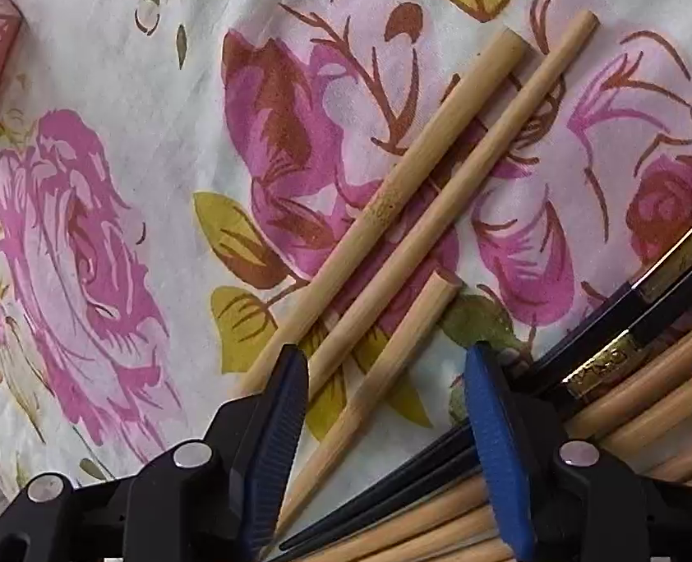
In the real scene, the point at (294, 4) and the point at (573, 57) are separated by 7.3 cm, point to point.
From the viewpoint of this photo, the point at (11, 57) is 19.4 cm away.
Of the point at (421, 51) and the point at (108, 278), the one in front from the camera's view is the point at (421, 51).
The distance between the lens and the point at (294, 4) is 12.0 cm.
